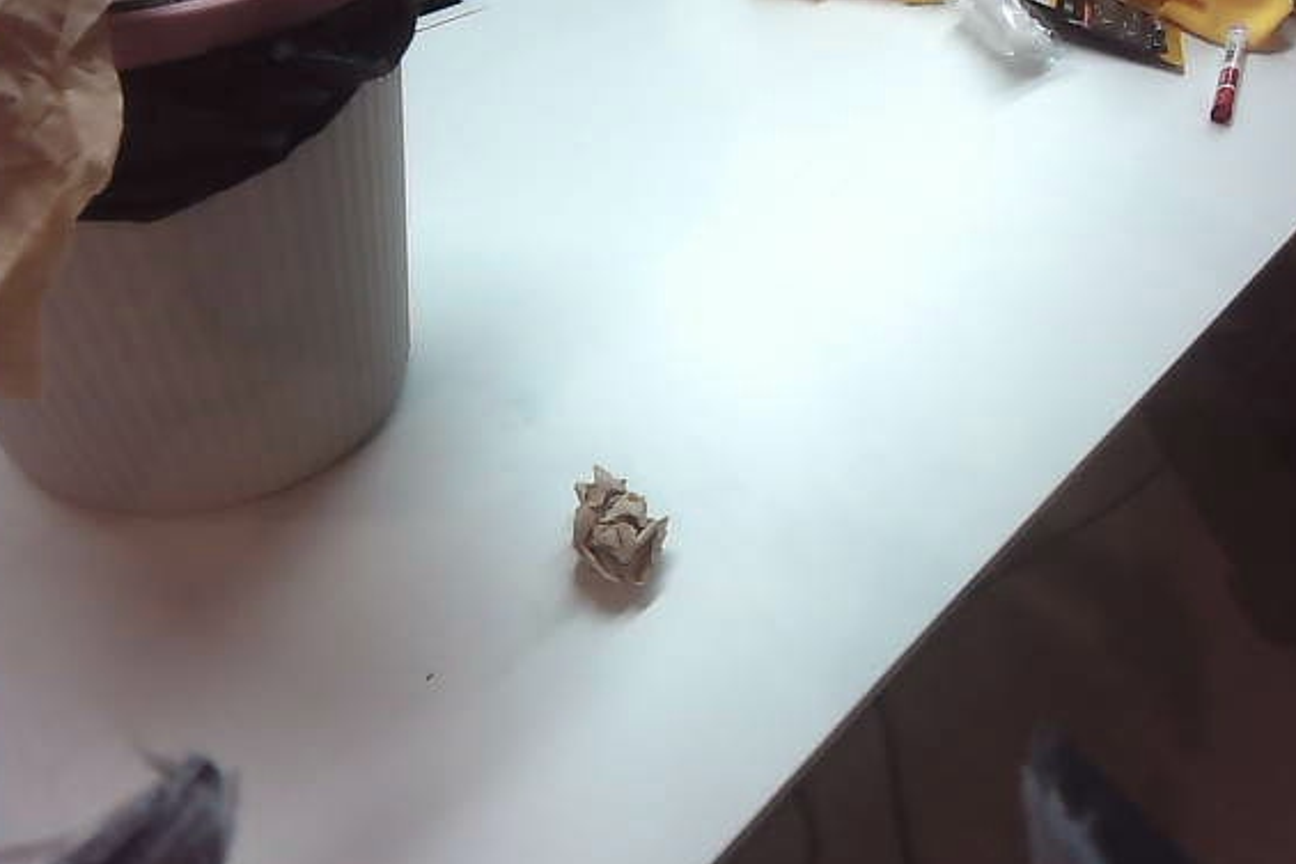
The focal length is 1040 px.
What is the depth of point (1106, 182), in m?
0.751
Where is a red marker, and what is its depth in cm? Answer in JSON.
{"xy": [1228, 74], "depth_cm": 85.2}
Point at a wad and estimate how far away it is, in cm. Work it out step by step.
Pixel: (622, 530)
Edges: (576, 499), (654, 567)
Apparent size = √((654 - 576)² + (567 - 499)²) = 103 px
Physical size ≈ 4.7 cm
Distance from the camera = focal length · physical size / apparent size = 1040 · 4.7 / 103 = 47.5 cm
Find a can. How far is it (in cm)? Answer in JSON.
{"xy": [223, 294], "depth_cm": 37.8}
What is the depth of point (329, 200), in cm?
38.4
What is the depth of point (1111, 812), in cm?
8.4
